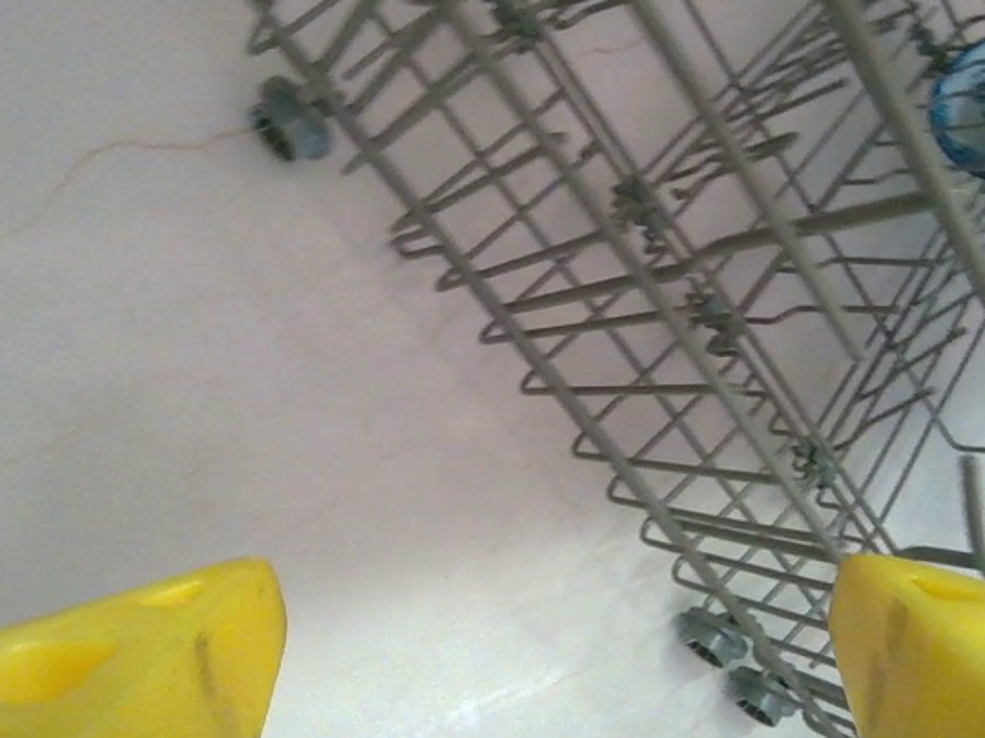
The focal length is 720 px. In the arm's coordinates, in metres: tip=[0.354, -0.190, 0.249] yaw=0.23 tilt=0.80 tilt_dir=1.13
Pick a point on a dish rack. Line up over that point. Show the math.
Dish rack: pixel (728, 250)
Going straight down, the gripper lands at: (247, 491)
Offset right in the picture ≈ 0.078 m
Offset up in the picture ≈ 0.065 m
Picture right, in the arm's axes = (cos(yaw), sin(yaw)) = (cos(0.23), sin(0.23)) = (0.974, 0.228)
Picture up, in the arm's axes = (-sin(yaw), cos(yaw)) = (-0.228, 0.974)
Move = offset right × picture right + offset up × picture up = 0.078 × (0.974, 0.228) + 0.065 × (-0.228, 0.974) = (0.061, 0.081) m
Target = tip + move = (0.354, -0.190) + (0.061, 0.081) = (0.415, -0.109) m
Length of the move = √(0.061² + 0.081²) = 0.101 m
Lined up already (within 0.02 m)? 0.101 ≥ 0.02, so no
